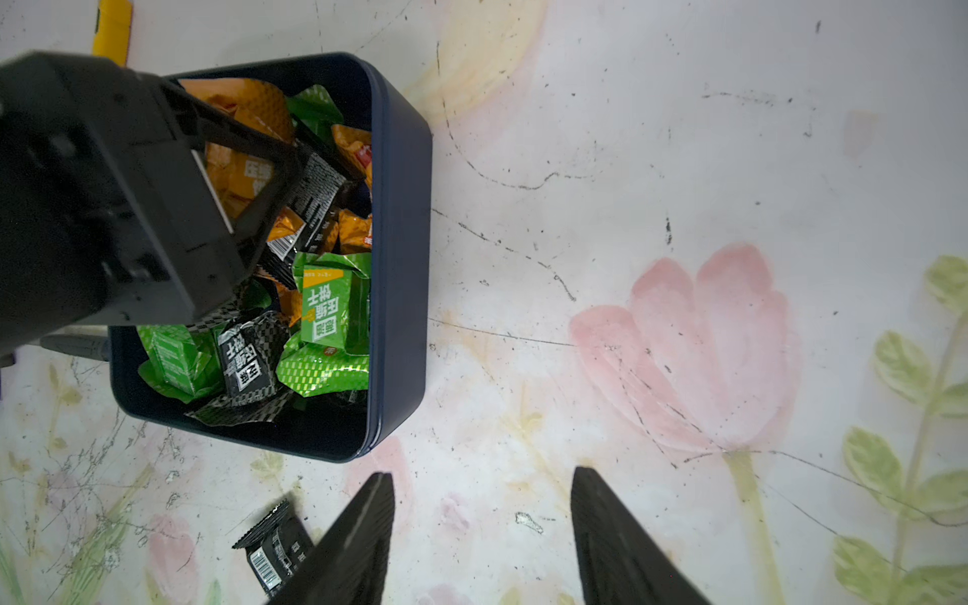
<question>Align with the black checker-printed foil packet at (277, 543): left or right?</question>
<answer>left</answer>
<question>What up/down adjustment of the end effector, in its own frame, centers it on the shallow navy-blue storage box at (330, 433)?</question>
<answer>6.3 centimeters down</answer>
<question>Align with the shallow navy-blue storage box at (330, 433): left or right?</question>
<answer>left</answer>
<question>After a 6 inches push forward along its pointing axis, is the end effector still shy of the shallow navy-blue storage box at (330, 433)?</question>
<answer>no</answer>
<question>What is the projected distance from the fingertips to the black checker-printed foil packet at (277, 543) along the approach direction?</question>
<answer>7.7 centimeters</answer>
